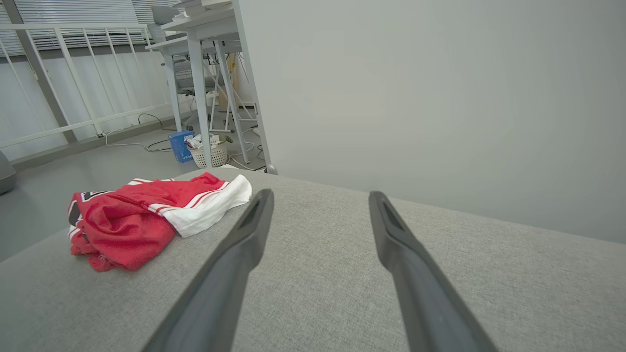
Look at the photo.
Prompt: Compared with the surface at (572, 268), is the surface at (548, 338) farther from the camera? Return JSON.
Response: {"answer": false}

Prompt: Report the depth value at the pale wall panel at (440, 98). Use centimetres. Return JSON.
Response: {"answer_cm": 45.1}

